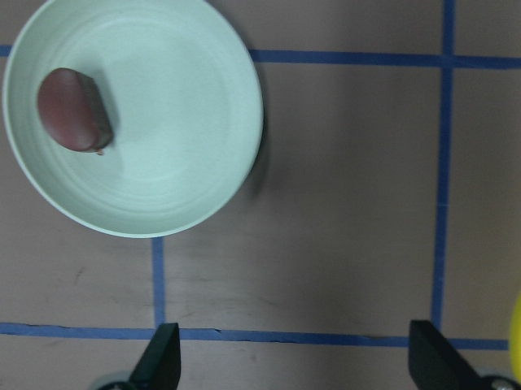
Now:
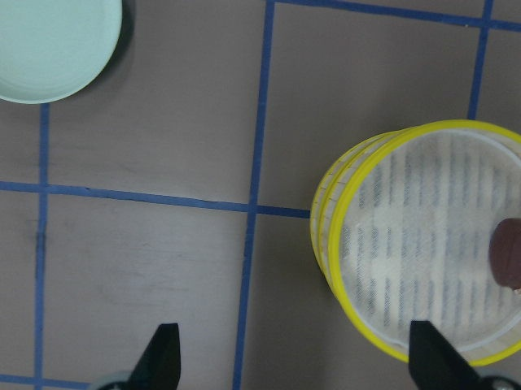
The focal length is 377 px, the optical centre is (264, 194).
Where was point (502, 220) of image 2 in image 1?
out of view
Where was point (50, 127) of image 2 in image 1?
[167, 256]
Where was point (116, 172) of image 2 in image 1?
[254, 308]
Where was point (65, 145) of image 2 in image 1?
[187, 278]
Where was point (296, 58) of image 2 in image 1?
[491, 143]
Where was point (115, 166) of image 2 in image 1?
[253, 301]
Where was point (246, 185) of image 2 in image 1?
[426, 314]
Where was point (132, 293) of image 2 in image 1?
out of view
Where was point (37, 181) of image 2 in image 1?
[152, 325]
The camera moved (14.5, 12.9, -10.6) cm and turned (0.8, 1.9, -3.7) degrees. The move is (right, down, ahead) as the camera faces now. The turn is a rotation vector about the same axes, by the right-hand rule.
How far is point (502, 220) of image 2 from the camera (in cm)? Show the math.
Same point in image 1: out of view, so can't triangulate
Depth by eye ≈ 34.3 cm
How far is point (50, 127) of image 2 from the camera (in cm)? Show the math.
Same point in image 1: (167, 256)
Lens distortion: small
Corrected for the turn = (167, 256) rotated by (-0.8, -1.9, 3.7) degrees = (149, 255)
Shift in y = 255 − 127 = 128 px
Pixels from centre = 255 − 194 = 61 px
Depth = (focal length × move down − pixels from centre × move ahead) / shift = (377 × 12.9 − 61 × (-10.6)) / 128 = (4863.3 − (-646.6)) / 128 = 5509.9 / 128 = 43.0 cm
